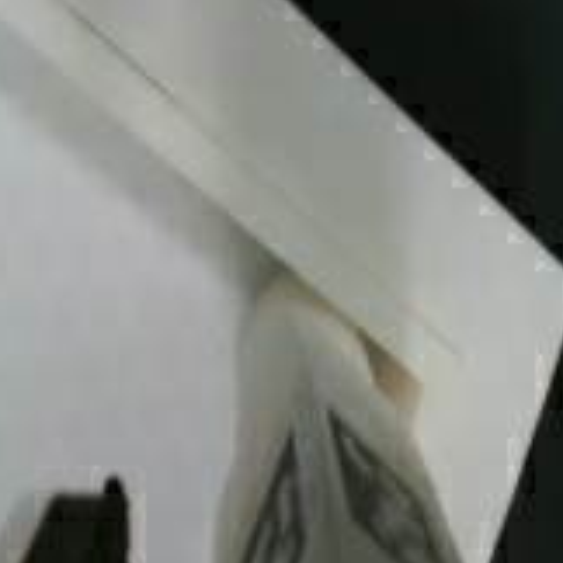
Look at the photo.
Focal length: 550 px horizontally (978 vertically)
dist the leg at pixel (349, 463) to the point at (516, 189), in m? I'd say 0.084 m.
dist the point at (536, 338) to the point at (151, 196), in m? I'd say 0.091 m.
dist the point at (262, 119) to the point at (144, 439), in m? I'd say 0.063 m.
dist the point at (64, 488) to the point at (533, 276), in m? I'd say 0.117 m.
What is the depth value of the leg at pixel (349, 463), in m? Looks like 0.083 m.
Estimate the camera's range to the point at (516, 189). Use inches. 5.6 in, roughly.
